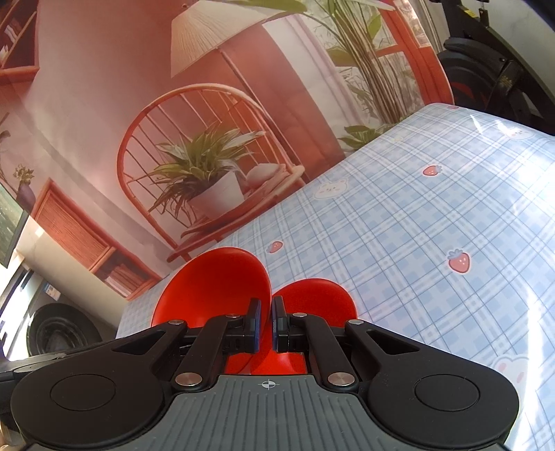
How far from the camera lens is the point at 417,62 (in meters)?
0.463

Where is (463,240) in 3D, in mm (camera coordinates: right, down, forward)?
(217, -1, 222)

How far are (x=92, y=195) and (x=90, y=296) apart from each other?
952mm

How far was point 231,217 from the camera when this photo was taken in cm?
69.3

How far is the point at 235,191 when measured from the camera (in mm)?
654

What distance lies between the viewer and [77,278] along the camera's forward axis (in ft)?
3.788

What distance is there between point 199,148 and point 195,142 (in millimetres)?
17

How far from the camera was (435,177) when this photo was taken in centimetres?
30.2

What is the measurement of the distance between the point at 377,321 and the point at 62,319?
151.4 centimetres

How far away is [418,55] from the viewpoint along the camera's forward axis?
1.483ft

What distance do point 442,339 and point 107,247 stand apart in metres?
0.825

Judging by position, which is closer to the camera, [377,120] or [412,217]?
[412,217]

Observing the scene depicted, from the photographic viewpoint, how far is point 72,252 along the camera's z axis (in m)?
0.681

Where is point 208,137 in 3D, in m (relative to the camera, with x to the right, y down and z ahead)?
(-0.133, -0.245, 0.564)

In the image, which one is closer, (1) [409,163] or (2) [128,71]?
(1) [409,163]

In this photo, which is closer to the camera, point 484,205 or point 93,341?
point 484,205

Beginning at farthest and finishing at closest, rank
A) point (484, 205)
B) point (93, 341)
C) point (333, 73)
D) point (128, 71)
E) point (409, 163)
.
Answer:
point (93, 341)
point (333, 73)
point (128, 71)
point (409, 163)
point (484, 205)

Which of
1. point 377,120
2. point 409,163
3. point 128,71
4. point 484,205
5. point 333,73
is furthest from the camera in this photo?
point 377,120

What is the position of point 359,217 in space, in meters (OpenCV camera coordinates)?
(0.133, -0.034, 0.350)

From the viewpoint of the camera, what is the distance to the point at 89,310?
128.2 centimetres

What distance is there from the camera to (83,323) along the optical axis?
1.158 meters

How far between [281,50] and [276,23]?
0.227 ft

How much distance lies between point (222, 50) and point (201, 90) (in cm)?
10.6
